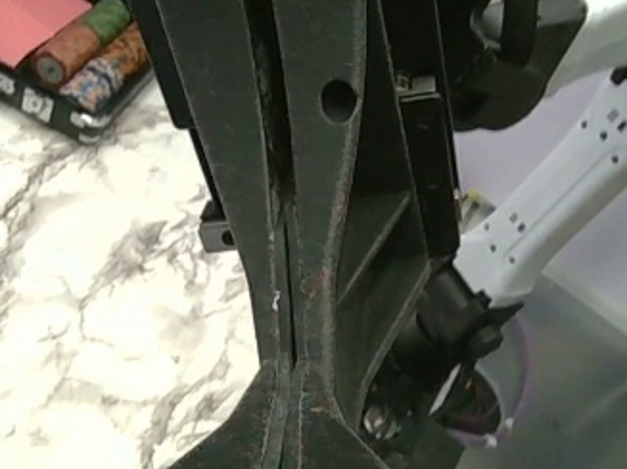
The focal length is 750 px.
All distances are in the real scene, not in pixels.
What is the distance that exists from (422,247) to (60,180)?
56.0 cm

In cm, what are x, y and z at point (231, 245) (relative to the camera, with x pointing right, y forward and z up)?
(-2.5, 23.3, -0.4)

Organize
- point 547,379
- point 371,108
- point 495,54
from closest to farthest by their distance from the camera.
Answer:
point 371,108
point 495,54
point 547,379

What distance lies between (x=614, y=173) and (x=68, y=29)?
55.1cm

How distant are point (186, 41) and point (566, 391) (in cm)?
72.0

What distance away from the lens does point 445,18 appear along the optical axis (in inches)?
11.19

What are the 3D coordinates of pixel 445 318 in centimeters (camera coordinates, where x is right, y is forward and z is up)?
(11.1, 62.7, -7.1)

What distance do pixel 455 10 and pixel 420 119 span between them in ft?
0.341

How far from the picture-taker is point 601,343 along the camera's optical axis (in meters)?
0.868

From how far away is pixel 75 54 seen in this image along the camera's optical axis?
0.757 metres

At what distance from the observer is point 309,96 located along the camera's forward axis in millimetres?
169

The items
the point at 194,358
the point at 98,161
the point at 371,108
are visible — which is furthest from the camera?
the point at 98,161

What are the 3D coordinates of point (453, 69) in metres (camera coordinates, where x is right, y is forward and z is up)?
(0.053, 0.288, 0.062)

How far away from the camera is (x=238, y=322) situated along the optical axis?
0.677 metres

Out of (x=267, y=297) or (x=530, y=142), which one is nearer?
(x=267, y=297)

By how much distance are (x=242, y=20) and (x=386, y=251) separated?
7.2cm

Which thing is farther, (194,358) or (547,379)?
(547,379)

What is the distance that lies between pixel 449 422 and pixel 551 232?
227 mm

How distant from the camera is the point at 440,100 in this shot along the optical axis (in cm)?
19.4

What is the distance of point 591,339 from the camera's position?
86.7 cm

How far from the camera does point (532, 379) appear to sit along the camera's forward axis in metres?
0.781

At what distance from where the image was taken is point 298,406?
0.117 m
